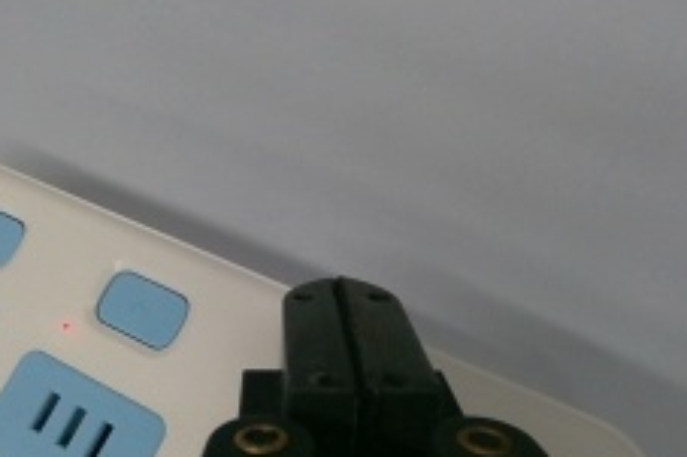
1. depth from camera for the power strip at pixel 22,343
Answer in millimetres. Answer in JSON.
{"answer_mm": 127}
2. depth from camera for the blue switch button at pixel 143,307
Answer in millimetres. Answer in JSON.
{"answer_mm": 124}
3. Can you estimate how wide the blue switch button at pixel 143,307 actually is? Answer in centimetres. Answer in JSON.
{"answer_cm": 1.1}
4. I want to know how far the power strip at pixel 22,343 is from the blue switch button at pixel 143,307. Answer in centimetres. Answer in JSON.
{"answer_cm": 2.5}
